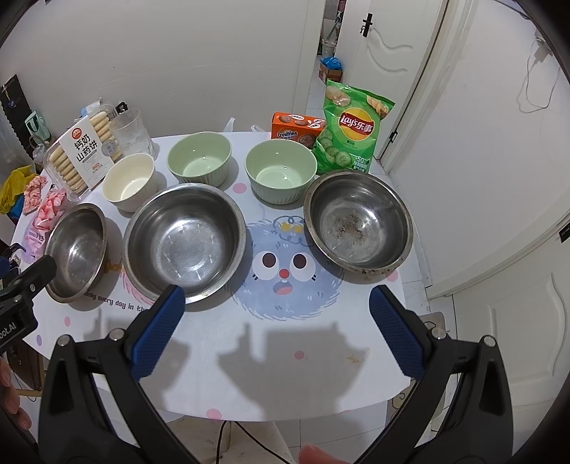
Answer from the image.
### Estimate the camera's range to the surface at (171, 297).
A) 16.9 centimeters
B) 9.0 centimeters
B

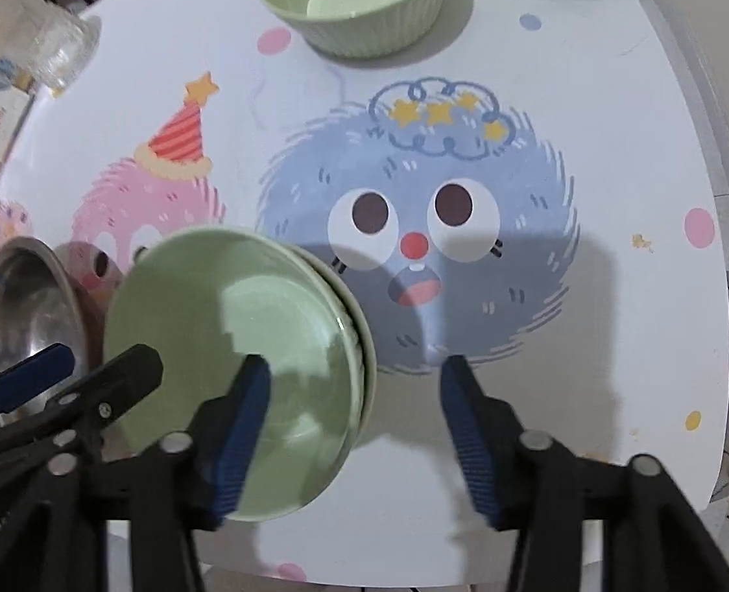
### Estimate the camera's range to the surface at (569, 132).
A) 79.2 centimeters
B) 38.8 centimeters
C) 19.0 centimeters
C

